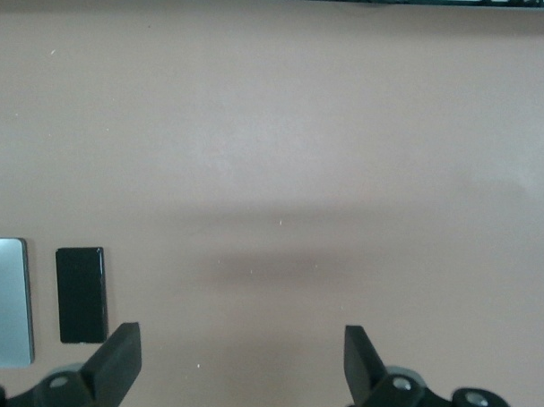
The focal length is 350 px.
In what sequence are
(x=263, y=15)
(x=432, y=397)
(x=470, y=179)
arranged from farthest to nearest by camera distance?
(x=470, y=179) > (x=263, y=15) > (x=432, y=397)

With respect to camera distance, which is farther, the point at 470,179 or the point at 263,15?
the point at 470,179

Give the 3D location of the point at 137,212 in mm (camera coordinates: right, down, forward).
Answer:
(-213, 14, 548)

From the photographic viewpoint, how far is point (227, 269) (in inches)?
22.12

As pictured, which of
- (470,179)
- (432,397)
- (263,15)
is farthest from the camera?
(470,179)

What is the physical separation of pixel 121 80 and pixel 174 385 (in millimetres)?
502

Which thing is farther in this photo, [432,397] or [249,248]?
[249,248]

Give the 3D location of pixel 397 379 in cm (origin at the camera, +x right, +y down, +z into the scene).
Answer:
(3.8, 5.4, 10.5)

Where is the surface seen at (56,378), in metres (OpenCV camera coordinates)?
(-0.067, 0.054, 0.105)

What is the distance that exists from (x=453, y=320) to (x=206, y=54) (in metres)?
0.596

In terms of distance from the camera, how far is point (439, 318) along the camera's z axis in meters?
0.585

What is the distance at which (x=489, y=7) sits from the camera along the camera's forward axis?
54.6 cm

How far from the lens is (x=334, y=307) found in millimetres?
575

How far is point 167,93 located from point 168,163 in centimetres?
10.8

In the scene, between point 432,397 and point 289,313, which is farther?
point 289,313

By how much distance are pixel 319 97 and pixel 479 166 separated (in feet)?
0.942

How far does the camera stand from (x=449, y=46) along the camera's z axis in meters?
0.548

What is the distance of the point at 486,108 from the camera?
1.835 ft

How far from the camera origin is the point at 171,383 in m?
0.573

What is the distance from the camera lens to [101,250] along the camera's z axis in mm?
548

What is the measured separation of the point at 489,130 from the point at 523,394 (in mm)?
466

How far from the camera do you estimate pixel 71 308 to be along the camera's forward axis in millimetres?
549

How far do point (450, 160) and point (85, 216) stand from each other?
593mm
